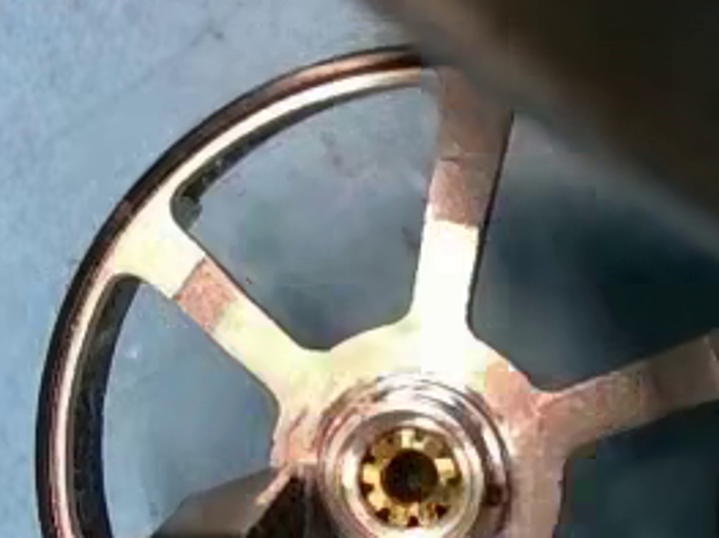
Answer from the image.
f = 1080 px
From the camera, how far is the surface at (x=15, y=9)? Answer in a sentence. The surface at (x=15, y=9) is at a depth of 16.6cm.
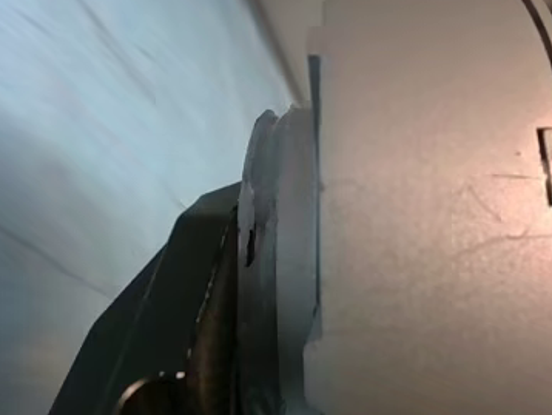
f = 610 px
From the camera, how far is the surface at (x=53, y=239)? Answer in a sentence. The surface at (x=53, y=239) is at a depth of 12.2cm.
